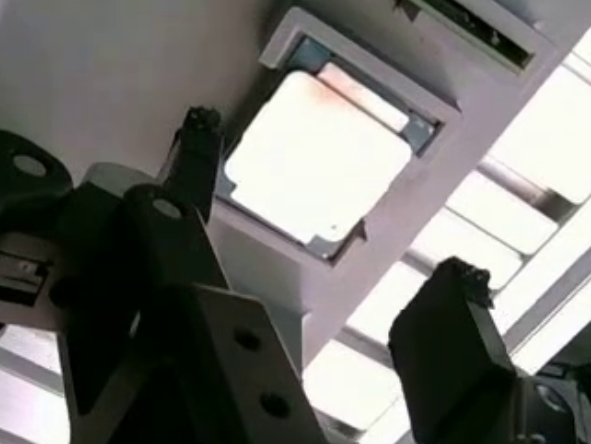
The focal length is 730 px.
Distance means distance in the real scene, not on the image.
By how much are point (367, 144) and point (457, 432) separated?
102mm

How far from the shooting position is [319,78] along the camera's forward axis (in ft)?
0.661

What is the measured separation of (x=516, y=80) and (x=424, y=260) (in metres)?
0.081

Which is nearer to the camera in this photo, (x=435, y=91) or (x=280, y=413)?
(x=280, y=413)

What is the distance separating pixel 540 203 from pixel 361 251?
2.39 inches

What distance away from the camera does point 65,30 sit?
0.680ft

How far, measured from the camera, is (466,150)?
0.225 m

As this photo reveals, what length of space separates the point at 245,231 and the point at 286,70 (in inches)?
1.99

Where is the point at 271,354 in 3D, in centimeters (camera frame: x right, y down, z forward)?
(-0.3, 1.6, 8.5)

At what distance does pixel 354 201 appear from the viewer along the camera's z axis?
0.217 metres

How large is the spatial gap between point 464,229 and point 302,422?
7.03 inches

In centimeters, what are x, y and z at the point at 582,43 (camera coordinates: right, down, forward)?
(8.2, -5.1, 21.7)

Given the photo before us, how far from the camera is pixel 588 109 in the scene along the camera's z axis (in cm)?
22.7

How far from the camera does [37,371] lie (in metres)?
0.276

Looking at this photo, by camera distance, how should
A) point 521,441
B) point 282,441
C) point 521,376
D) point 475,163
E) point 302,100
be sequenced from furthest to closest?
point 475,163, point 302,100, point 521,376, point 521,441, point 282,441

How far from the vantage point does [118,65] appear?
0.696 ft

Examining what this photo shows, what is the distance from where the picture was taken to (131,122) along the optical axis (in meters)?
0.220

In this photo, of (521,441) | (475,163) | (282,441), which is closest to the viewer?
(282,441)

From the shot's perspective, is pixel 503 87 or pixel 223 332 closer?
pixel 223 332

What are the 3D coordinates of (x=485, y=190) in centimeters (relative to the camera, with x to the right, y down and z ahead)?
(6.1, -1.0, 23.9)

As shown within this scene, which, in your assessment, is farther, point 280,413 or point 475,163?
point 475,163

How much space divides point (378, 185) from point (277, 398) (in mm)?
140

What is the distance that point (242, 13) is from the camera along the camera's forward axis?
20.6 centimetres
